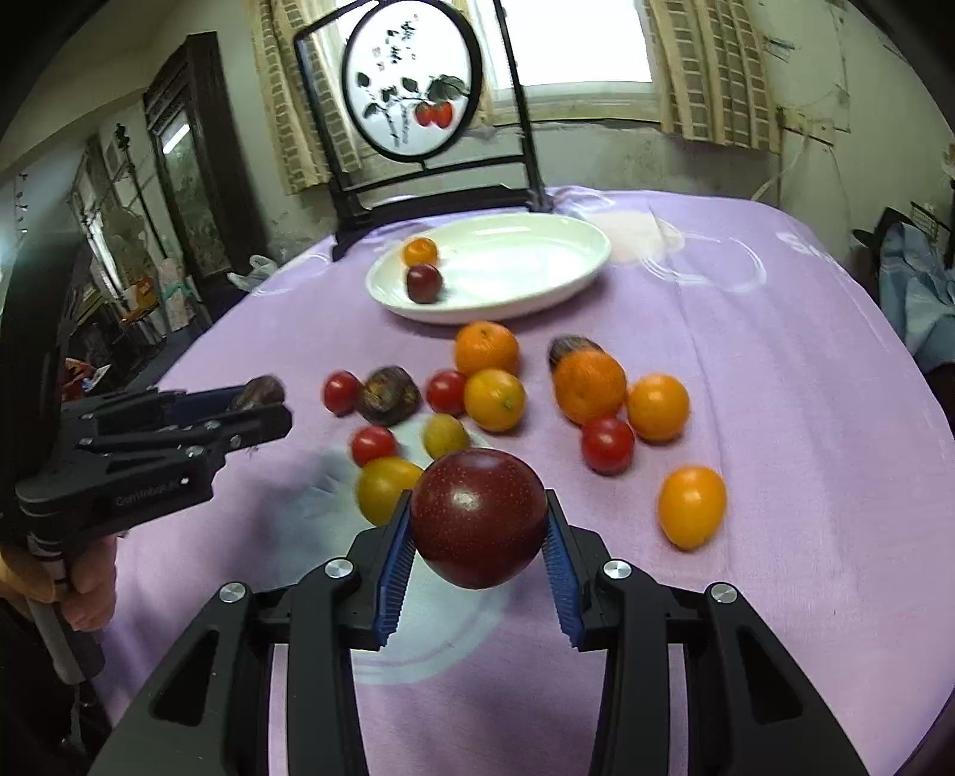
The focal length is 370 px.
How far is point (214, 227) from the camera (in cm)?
117.9
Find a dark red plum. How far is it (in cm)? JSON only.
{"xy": [477, 516], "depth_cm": 9.1}
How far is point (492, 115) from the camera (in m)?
0.858
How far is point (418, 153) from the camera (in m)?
0.466
